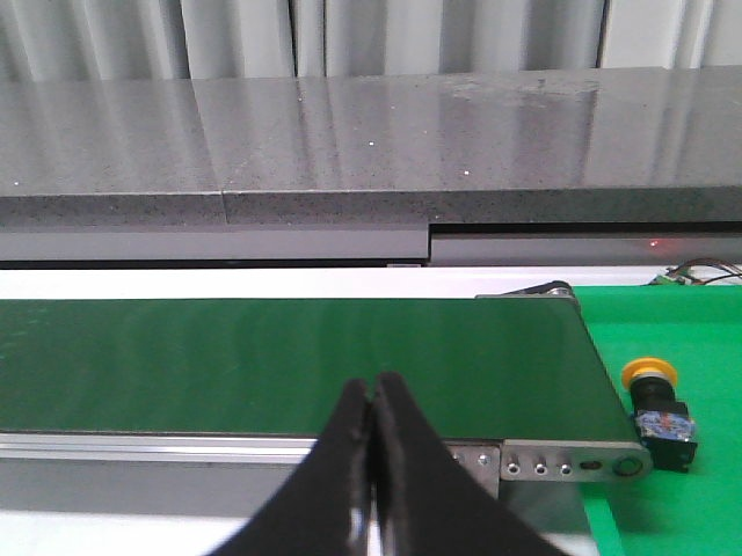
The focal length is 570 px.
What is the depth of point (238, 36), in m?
1.200
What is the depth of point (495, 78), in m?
1.065
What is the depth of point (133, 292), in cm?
61.6
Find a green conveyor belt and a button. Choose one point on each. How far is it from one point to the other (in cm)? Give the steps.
Green conveyor belt: at (290, 360), depth ≈ 39.2 cm
Button: at (656, 409), depth ≈ 38.7 cm
Difference across the image ≈ 25.0 cm
Depth difference = 39.2 − 38.7 = 0.5 cm
Distance = √(difference across the image² + depth difference²) = √(25.0² + 0.5²) = 25.0 cm
